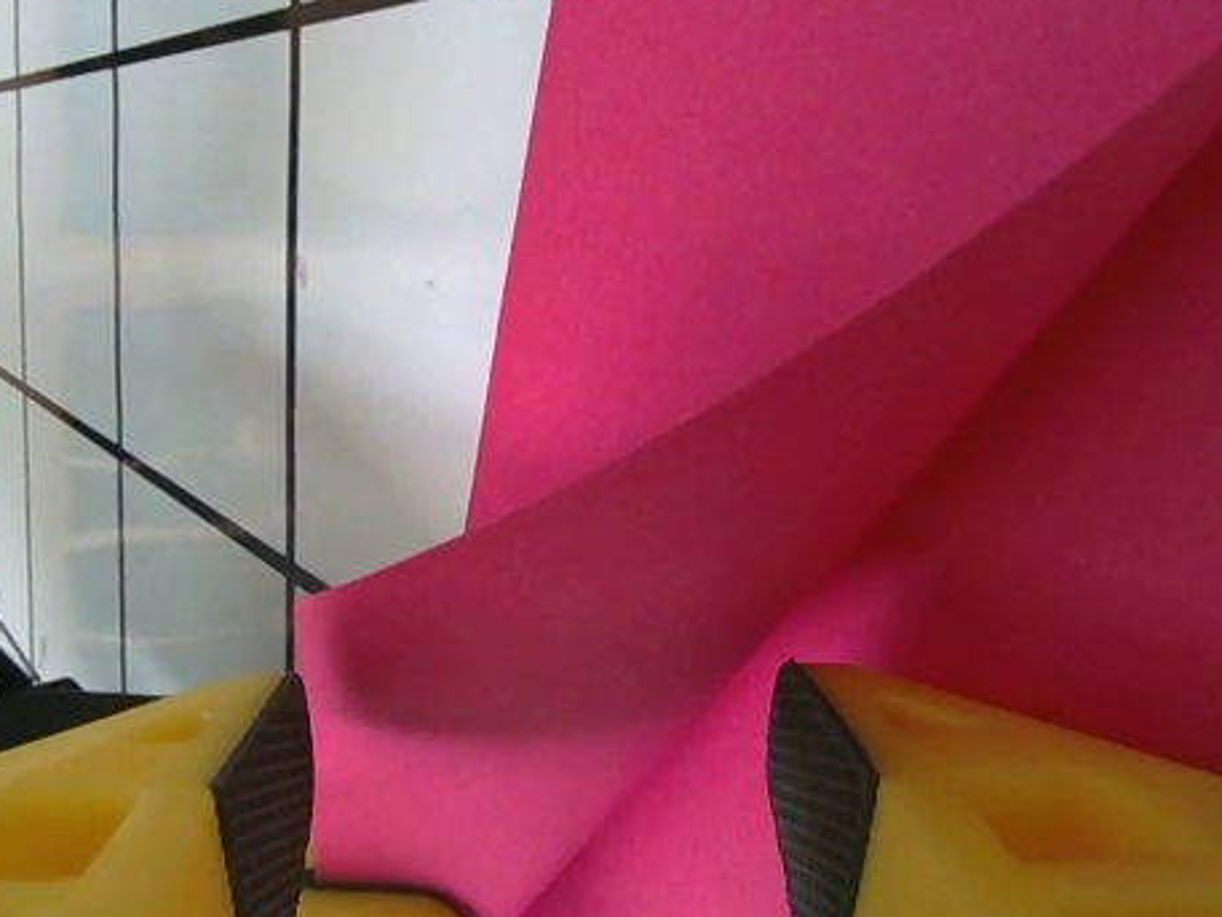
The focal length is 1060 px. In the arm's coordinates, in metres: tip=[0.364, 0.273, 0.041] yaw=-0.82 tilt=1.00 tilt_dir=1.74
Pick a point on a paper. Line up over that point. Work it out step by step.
Paper: pixel (937, 338)
Spot straight below the gripper: (685, 682)
Error right in the image ≈ 0.025 m
Error up in the image ≈ 0.033 m
Image right, in the arm's axes = (cos(yaw), sin(yaw)) = (cos(-0.82), sin(-0.82)) = (0.682, -0.731)
Image up, in the arm's axes = (-sin(yaw), cos(yaw)) = (0.731, 0.682)
Move = error right · image right + error up · image up = 0.025 · (0.682, -0.731) + 0.033 · (0.731, 0.682) = (0.041, 0.004) m
Goal = tip + move = (0.364, 0.273) + (0.041, 0.004) = (0.405, 0.277) m
Distance to move = √(0.041² + 0.004²) = 0.041 m
Already lined up (within 0.02 m)? 0.041 ≥ 0.02, so no
